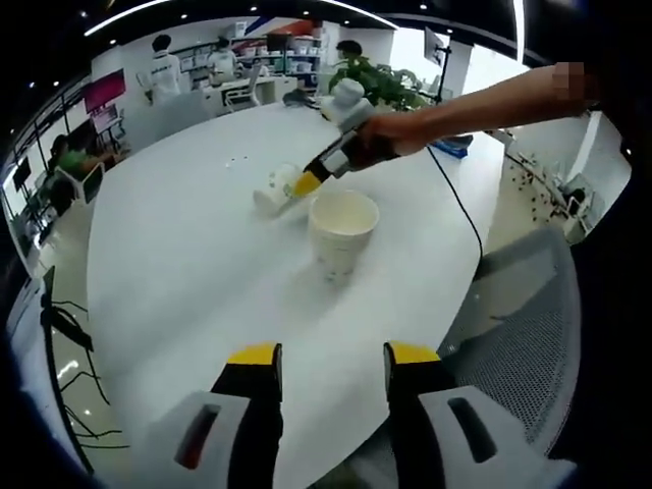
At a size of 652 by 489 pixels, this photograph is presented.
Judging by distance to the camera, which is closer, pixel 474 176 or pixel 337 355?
pixel 337 355

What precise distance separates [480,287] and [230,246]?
0.469 m

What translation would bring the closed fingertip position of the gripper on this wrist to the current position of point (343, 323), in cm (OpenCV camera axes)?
(1.8, 5.1, 13.5)

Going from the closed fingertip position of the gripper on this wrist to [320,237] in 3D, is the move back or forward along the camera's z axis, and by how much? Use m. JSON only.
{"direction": "forward", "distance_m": 0.096}

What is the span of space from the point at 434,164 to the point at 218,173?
0.631 metres

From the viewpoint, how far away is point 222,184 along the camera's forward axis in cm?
43.4

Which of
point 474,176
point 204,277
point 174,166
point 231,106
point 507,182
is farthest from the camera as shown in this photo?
point 507,182

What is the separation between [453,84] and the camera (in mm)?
3220

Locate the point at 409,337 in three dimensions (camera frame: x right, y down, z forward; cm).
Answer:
(10.1, 12.3, 25.0)

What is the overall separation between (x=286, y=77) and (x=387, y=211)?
131.85 inches

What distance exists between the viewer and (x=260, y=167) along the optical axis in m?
0.489

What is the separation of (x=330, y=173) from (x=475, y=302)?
0.362 metres

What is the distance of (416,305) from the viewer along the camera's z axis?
282mm

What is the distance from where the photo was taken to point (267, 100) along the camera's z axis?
2629 mm

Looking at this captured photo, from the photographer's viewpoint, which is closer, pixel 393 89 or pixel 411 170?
pixel 411 170

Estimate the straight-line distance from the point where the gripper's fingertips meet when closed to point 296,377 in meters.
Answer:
0.137

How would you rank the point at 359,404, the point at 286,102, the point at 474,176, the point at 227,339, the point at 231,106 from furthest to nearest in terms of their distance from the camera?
1. the point at 231,106
2. the point at 286,102
3. the point at 474,176
4. the point at 227,339
5. the point at 359,404

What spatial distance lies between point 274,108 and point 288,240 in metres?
0.912

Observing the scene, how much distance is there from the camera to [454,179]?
0.550 m

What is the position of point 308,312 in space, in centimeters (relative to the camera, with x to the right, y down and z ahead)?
(-3.0, 8.8, 26.5)

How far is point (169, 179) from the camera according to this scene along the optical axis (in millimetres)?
448

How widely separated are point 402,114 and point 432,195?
259 millimetres

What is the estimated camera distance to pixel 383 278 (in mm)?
309

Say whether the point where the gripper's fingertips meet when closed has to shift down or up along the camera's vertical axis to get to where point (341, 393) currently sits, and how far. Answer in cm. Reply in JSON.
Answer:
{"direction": "down", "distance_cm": 11.9}

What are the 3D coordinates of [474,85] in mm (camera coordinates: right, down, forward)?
(3030, -3362, 2873)

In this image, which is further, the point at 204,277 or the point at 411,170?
the point at 411,170

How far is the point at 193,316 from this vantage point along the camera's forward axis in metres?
0.238
